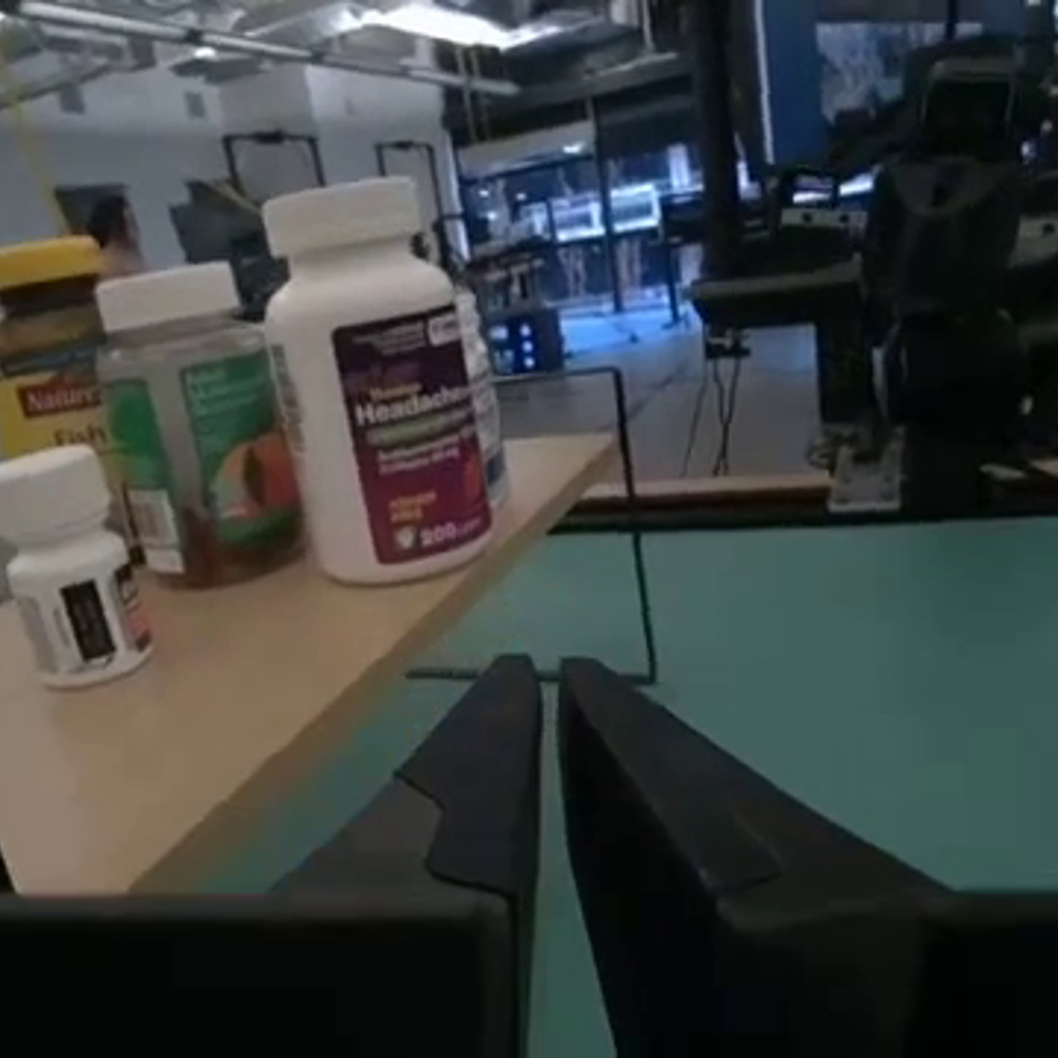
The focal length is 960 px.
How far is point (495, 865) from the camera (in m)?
0.062
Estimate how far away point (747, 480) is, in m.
0.835
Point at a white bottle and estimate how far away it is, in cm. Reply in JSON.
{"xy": [365, 312], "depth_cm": 29.4}
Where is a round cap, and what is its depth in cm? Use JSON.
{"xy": [365, 210], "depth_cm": 29.4}
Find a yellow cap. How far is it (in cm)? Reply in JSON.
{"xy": [57, 260], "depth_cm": 37.6}
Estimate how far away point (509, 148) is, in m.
4.832
